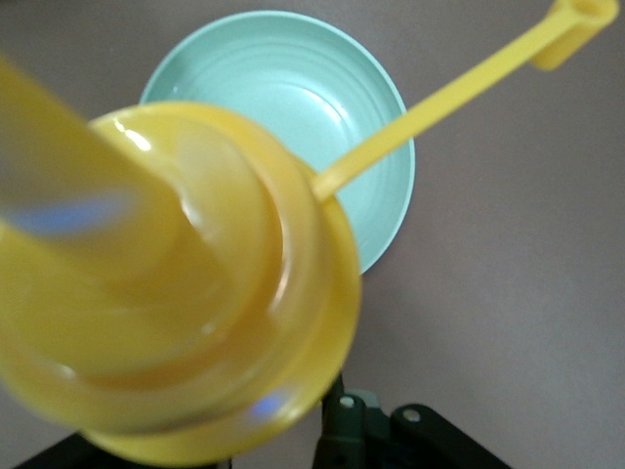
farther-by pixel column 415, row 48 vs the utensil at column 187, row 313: 187 mm
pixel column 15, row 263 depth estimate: 76 mm
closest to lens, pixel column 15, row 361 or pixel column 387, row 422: pixel column 15, row 361
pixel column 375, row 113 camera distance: 261 mm
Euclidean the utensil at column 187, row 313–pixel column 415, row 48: 255 mm
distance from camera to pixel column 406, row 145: 250 mm
